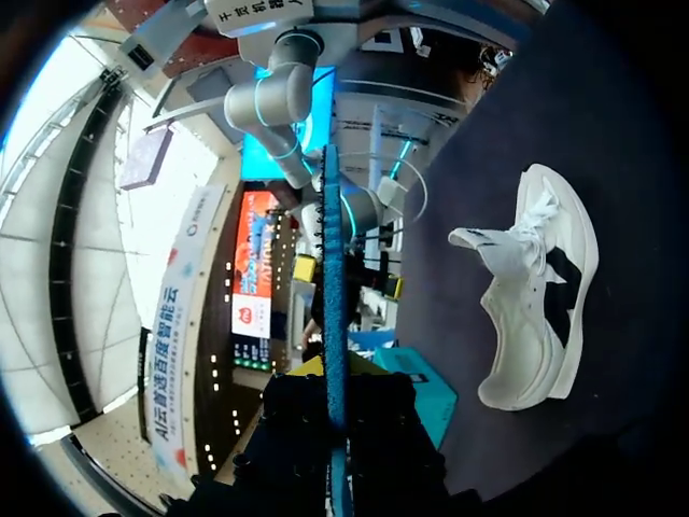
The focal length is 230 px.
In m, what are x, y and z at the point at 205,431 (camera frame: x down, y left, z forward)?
(4.485, 3.676, 4.018)

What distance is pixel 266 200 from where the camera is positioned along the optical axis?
591.2 centimetres

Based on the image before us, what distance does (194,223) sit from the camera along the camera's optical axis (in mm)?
4595

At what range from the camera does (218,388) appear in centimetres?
497.4

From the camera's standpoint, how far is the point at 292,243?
611.0 centimetres

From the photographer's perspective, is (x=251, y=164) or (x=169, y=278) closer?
(x=251, y=164)

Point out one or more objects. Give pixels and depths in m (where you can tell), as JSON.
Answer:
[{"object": "shoe", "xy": [536, 290], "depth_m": 0.150}, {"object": "insole", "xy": [332, 313]}]

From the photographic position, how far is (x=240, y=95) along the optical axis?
0.338 m

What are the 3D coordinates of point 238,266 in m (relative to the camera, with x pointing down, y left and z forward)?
(0.072, 2.853, 5.818)

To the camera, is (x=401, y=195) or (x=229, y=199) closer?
(x=401, y=195)

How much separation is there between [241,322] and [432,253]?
20.512 ft

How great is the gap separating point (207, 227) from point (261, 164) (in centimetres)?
414.2

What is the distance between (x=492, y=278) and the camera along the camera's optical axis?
0.348 meters

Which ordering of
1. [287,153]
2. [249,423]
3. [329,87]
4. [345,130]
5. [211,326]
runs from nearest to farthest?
1. [287,153]
2. [329,87]
3. [345,130]
4. [211,326]
5. [249,423]

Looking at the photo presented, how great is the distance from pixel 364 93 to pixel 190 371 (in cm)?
605.6

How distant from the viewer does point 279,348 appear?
19.618 ft

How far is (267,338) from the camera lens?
19.391 ft

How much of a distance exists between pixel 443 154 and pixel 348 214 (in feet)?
1.248
